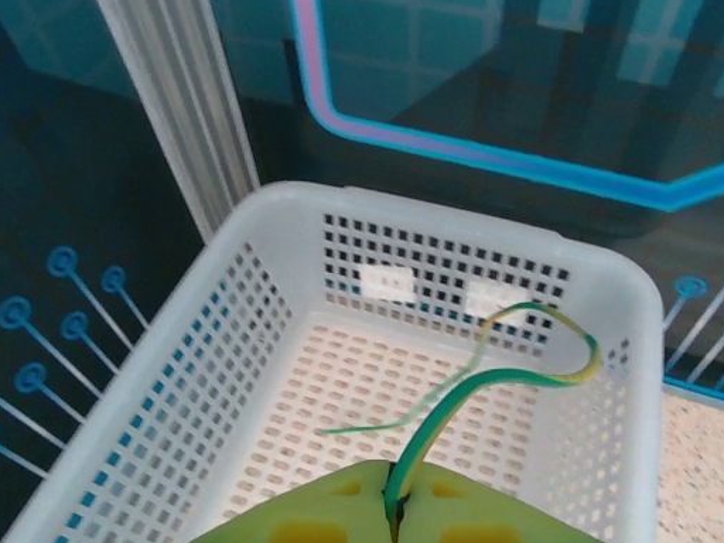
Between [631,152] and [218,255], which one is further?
[218,255]

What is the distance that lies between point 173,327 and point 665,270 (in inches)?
11.43

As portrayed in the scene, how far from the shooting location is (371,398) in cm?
37.7

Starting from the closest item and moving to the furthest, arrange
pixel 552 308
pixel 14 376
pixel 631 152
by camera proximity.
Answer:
pixel 631 152, pixel 14 376, pixel 552 308

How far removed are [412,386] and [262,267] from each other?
0.430 feet

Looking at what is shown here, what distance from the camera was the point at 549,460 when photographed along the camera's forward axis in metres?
0.335

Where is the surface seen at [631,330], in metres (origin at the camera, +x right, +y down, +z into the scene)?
(0.150, 0.033, 0.297)

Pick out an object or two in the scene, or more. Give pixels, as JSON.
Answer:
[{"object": "yellow-green cable", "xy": [502, 375]}]

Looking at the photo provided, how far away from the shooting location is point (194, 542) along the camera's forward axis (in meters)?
0.067

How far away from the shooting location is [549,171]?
30.7cm

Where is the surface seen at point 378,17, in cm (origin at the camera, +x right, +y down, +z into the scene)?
(0.8, -12.8, 28.1)

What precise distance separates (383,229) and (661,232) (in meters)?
0.167

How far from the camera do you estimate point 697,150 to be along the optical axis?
263 millimetres

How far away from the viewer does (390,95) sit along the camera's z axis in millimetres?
312

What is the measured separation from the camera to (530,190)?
0.321 m

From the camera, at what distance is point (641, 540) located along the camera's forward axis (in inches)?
8.81

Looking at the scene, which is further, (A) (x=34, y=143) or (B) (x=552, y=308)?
(B) (x=552, y=308)

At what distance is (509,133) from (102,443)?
26.3cm
